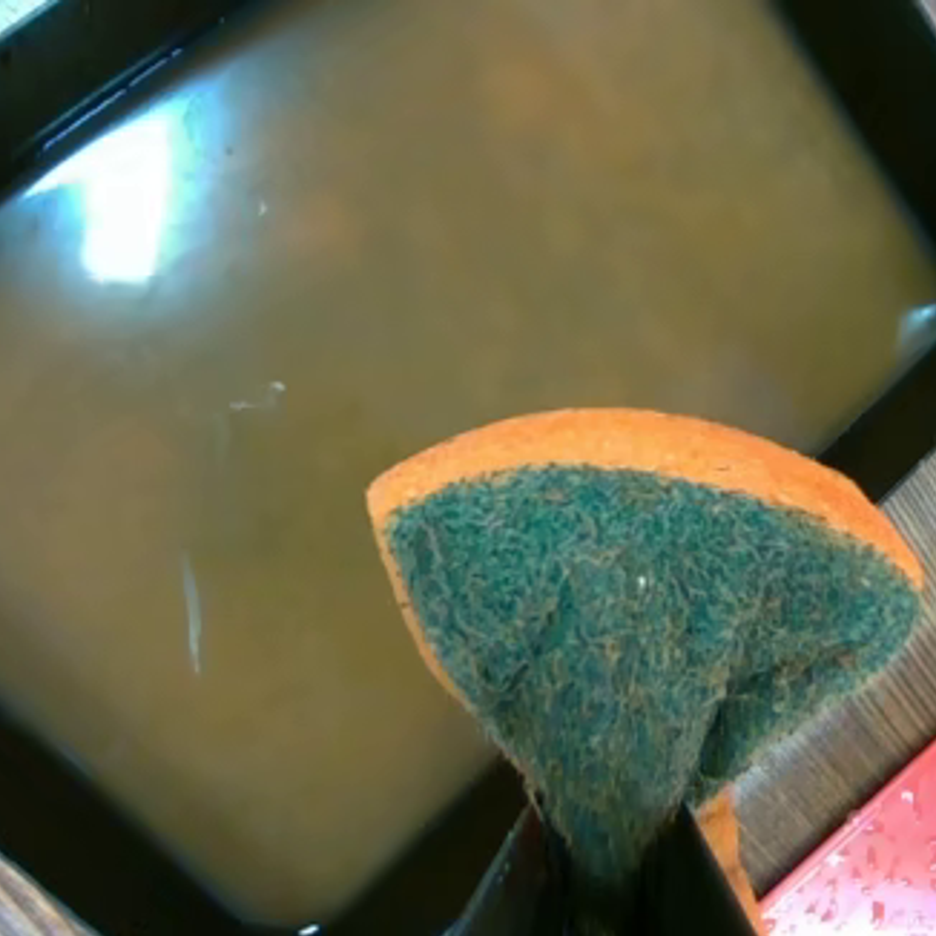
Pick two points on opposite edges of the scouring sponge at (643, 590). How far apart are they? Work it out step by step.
Physical size ~ 3.9 cm
Edge pixels: (469, 706), (826, 471)
Size in the image = sqrt((826 - 469)**2 + (706 - 471)**2) = 427 px
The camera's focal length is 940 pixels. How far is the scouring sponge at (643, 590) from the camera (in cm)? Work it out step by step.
Distance = focal length * physical size / size in the image = 940 * 3.9 / 427 = 8.6 cm
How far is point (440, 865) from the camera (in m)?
0.227
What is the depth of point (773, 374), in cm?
25.5
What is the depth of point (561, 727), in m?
0.083
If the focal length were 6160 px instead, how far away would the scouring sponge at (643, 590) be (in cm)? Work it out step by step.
Distance = focal length * physical size / size in the image = 6160 * 3.9 / 427 = 56.3 cm
